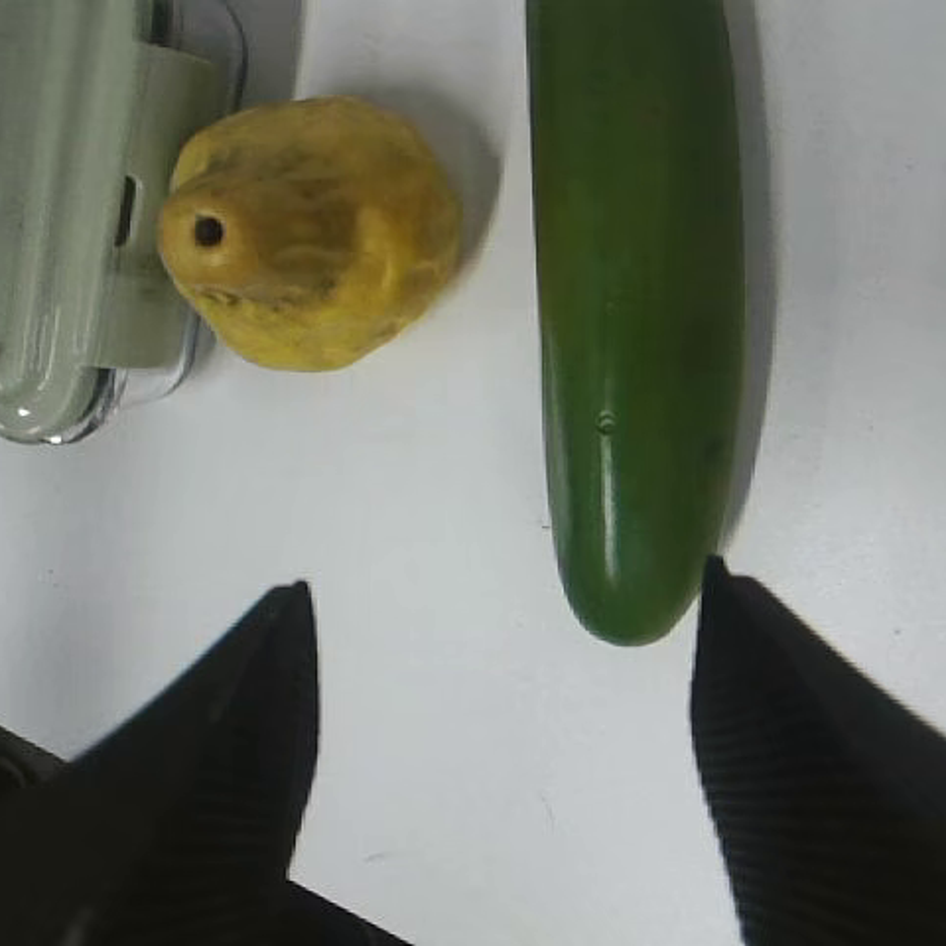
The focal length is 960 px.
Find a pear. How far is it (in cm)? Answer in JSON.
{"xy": [312, 235], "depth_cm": 21.0}
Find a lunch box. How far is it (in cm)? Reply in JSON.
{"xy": [18, 200], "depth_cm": 25.5}
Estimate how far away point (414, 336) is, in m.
0.276
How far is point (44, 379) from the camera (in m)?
0.260
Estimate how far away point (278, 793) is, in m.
0.102
